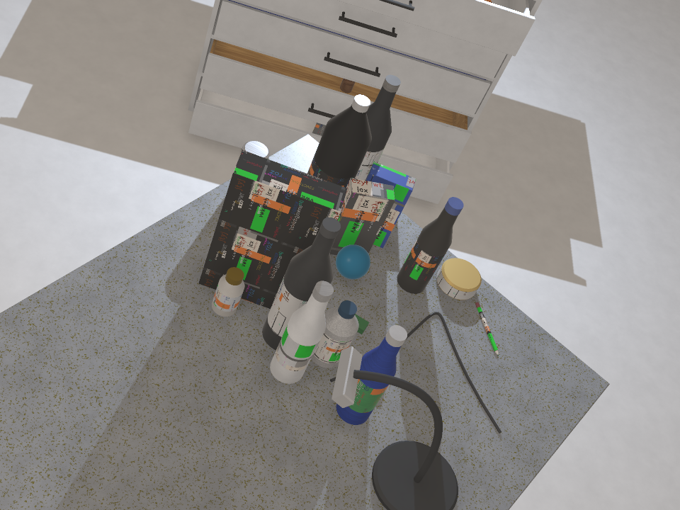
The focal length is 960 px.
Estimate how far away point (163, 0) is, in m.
3.279
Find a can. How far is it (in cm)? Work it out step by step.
Location: (459, 278)
Edge pixels: (441, 267), (476, 290)
Apparent size = sqrt((476 - 441)**2 + (290 - 267)**2) = 42 px
Actual size ~ 8.2 cm
Distance = focal length * actual size / apparent size = 960 * 8.2 / 42 = 187.4 cm
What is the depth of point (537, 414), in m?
1.775
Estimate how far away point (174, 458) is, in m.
1.498
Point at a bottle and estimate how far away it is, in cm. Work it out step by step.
Location: (429, 249)
Edge pixels: (418, 237), (446, 252)
Apparent size = sqrt((446 - 418)**2 + (252 - 237)**2) = 32 px
Actual size ~ 5.8 cm
Distance = focal length * actual size / apparent size = 960 * 5.8 / 32 = 174.0 cm
